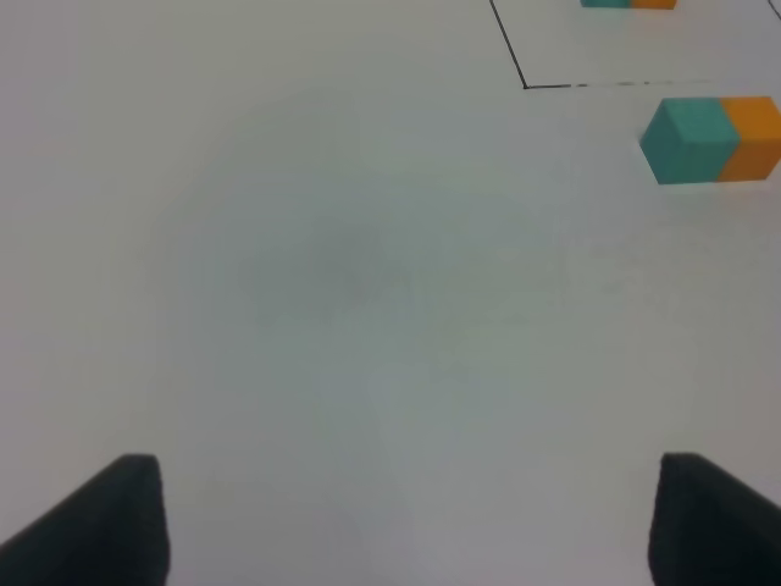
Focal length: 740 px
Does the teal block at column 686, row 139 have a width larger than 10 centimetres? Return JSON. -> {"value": false}
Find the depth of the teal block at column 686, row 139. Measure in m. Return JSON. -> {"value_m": 0.468}
